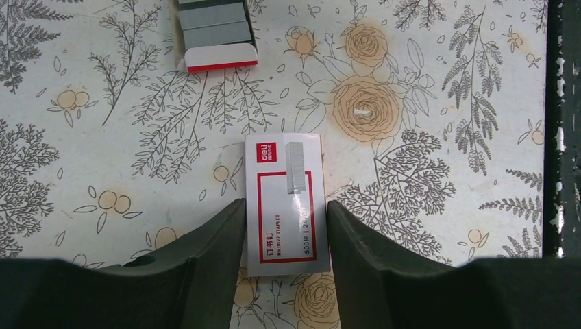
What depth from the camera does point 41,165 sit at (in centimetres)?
14.9

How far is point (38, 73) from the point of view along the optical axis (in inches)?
6.27

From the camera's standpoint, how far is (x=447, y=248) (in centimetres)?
15.5

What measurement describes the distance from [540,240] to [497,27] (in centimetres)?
13.2

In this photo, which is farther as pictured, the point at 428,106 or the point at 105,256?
the point at 428,106

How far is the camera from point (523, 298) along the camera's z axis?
0.102ft

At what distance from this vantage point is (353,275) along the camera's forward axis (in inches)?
3.54

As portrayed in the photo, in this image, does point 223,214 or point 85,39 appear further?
point 85,39

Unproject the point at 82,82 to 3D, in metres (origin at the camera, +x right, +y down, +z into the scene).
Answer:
(-0.115, -0.047, 0.160)

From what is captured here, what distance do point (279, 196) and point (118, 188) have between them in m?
0.083

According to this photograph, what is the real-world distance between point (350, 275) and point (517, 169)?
0.445 ft

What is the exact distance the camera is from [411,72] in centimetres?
17.5

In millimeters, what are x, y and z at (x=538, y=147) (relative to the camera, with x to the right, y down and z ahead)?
(144, -12, 170)

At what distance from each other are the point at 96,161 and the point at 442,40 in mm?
211

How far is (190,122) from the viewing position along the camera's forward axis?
0.159 m

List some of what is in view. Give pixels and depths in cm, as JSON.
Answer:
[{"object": "open cardboard tray", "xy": [214, 60], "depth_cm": 15.6}, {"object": "small white-and-red staple box", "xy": [283, 205], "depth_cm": 14.2}]

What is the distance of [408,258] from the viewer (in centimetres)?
7.6

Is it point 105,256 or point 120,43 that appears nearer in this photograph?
point 105,256
